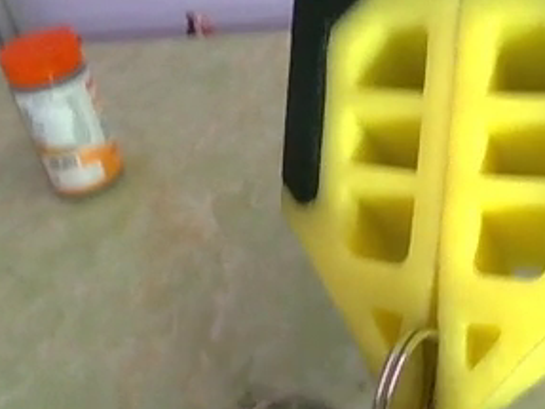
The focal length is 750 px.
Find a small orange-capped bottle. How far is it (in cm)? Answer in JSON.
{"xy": [44, 65], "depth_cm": 47.7}
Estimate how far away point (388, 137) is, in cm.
11.1
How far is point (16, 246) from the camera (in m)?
0.490
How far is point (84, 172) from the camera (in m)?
0.515
